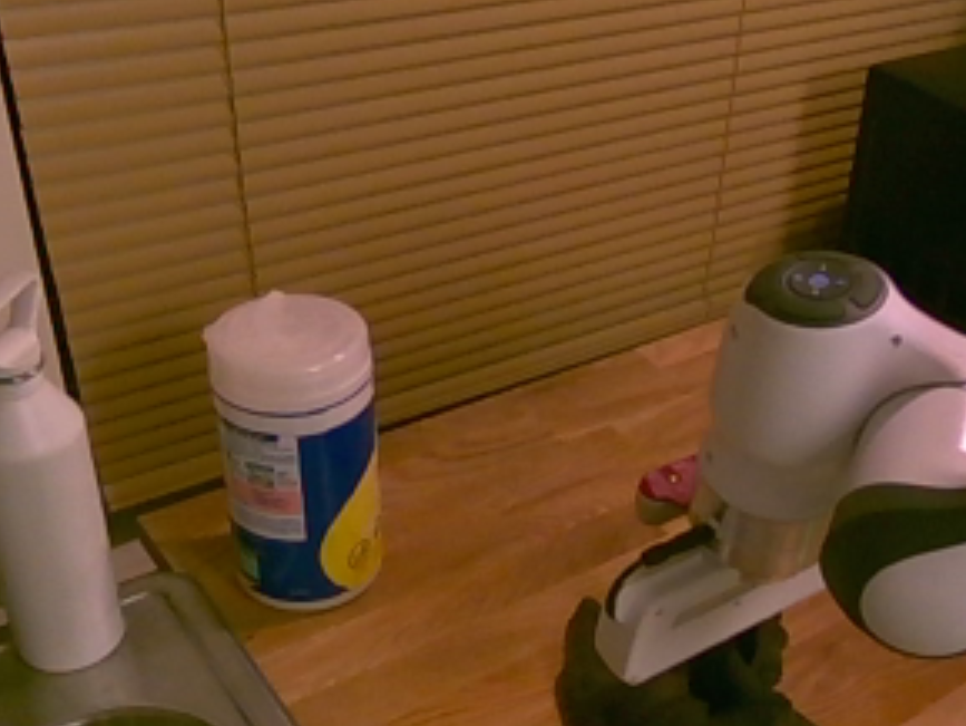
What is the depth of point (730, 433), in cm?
70.0
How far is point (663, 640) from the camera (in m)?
0.762
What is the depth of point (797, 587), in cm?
81.5
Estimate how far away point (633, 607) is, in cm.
74.8
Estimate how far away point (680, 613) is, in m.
0.754
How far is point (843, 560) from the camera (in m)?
0.624
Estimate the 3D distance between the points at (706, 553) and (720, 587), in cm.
2.1
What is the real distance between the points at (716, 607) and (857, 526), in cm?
18.2
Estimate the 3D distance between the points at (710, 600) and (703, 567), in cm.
2.7
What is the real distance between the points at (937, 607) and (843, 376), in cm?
12.3
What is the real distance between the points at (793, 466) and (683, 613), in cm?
12.5
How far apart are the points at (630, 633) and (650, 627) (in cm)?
1.7
